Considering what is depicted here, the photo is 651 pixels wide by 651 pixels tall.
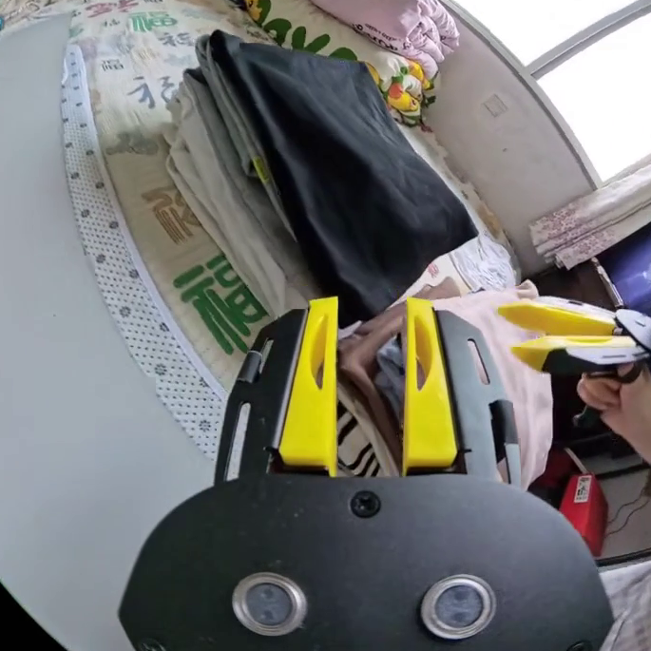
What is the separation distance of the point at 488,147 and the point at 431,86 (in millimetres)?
421

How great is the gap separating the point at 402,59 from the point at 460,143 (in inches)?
24.89

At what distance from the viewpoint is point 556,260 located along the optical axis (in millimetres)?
843

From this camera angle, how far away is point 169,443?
199 mm

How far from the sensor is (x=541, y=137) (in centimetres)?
72.9

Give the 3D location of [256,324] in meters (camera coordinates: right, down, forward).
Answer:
(-0.074, 0.000, 0.280)

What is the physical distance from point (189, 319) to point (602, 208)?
4.601 ft

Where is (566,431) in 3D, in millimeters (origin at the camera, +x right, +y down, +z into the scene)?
(995, 501, 783)

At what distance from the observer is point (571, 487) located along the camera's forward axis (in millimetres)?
551

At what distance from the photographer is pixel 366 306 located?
261 millimetres

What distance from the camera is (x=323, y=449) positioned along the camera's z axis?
0.221 feet

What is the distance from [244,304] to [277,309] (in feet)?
0.134

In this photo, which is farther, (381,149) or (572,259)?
(572,259)

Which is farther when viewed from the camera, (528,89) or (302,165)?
(528,89)

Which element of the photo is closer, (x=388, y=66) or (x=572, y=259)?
(x=388, y=66)

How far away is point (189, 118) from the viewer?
0.224 meters

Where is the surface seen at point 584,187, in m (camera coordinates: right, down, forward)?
(1.183, -0.619, 0.723)

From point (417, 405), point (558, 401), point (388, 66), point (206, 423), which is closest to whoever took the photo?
point (417, 405)

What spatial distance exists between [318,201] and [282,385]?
21.6cm

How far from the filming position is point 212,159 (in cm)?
24.0

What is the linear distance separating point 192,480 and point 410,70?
1.047 meters

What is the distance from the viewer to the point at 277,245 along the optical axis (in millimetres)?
256

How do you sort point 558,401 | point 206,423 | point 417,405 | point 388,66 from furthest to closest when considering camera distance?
point 558,401
point 388,66
point 206,423
point 417,405
